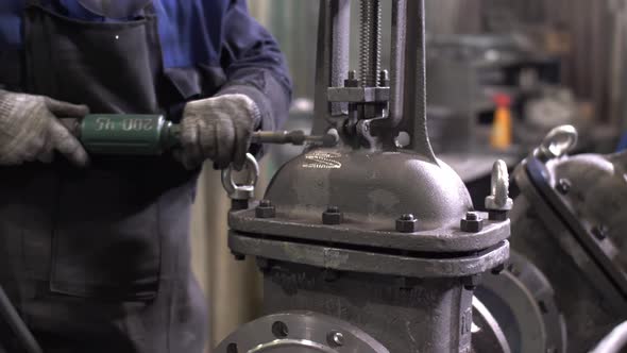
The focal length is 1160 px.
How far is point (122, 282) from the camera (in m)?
1.692
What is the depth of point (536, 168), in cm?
155.0
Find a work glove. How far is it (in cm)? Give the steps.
Position in the image: (218, 131)
Edge pixels: (180, 160), (254, 103)
Size in pixels = √((254 - 180)² + (160 - 103)²) = 93 px
Physical size ≈ 12.4 cm
Distance = focal length · physical size / size in pixels = 1160 · 12.4 / 93 = 154.7 cm
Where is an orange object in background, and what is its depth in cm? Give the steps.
Position in the image: (502, 123)
Edge pixels: (501, 149), (503, 95)
Size in pixels = √((503 - 501)² + (149 - 95)²) = 54 px
Physical size ≈ 21.0 cm
Distance = focal length · physical size / size in pixels = 1160 · 21.0 / 54 = 451.1 cm
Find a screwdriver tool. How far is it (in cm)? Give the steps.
Position in the image: (161, 135)
Edge pixels: (63, 122), (337, 139)
Size in pixels = √((337 - 63)² + (139 - 122)²) = 275 px
Physical size ≈ 35.5 cm
Distance = focal length · physical size / size in pixels = 1160 · 35.5 / 275 = 149.7 cm
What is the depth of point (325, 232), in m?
1.300
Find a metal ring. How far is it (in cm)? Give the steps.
Position in the image: (249, 183)
Edge pixels: (229, 195), (256, 160)
Size in pixels = √((256 - 229)² + (195 - 160)²) = 44 px
Physical size ≈ 5.6 cm
Distance = focal length · physical size / size in pixels = 1160 · 5.6 / 44 = 147.6 cm
